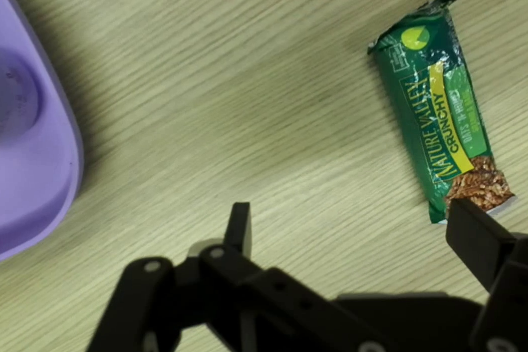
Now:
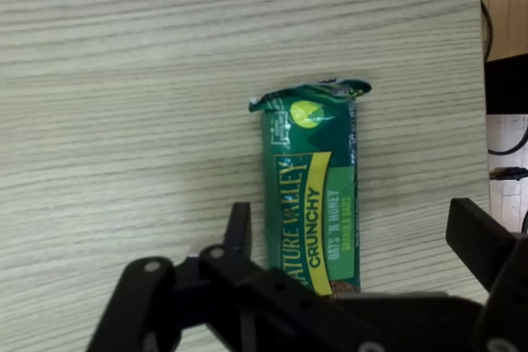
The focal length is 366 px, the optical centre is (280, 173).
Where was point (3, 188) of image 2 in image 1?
[217, 174]
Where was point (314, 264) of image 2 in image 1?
[454, 149]
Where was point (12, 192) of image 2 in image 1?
[223, 174]
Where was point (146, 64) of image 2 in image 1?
[277, 50]
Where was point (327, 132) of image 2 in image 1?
[435, 46]
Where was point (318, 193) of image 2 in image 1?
[442, 95]
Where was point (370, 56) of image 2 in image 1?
out of view
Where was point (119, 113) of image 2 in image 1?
[272, 94]
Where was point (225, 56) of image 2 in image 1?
[331, 20]
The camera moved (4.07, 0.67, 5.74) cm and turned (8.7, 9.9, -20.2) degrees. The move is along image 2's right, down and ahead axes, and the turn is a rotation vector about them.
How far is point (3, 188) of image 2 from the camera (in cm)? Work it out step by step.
Same point in image 1: (217, 174)
Lens distortion: small
Corrected for the turn = (217, 174) rotated by (-8.7, -9.9, 20.2) degrees = (143, 196)
Shift in x = 143 - 3 = 140 px
Pixels from centre = 143 - 280 = -137 px
Depth = (focal length * move right - pixels from centre * move ahead) / shift = (366 * 4.07 - (-137) * 5.74) / 140 = (1489.62 - (-786.38)) / 140 = 2276 / 140 = 16.3 cm
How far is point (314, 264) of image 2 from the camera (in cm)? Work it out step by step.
Same point in image 1: (454, 149)
Lens distortion: small
Corrected for the turn = (454, 149) rotated by (-8.7, -9.9, 20.2) degrees = (373, 251)
Shift in x = 373 - 314 = 59 px
Pixels from centre = 373 - 280 = 93 px
Depth = (focal length * move right - pixels from centre * move ahead) / shift = (366 * 4.07 - 93 * 5.74) / 59 = (1489.62 - 533.82) / 59 = 955.8 / 59 = 16.2 cm
